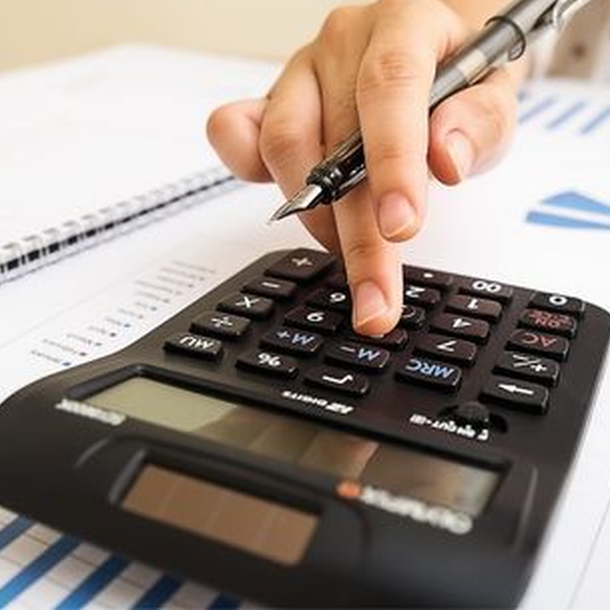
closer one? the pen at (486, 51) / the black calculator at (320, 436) the black calculator
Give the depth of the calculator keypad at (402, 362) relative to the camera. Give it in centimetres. 32.3 centimetres
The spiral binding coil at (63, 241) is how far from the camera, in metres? 0.409 metres
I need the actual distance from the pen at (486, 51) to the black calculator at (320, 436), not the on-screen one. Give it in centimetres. 16.2 centimetres
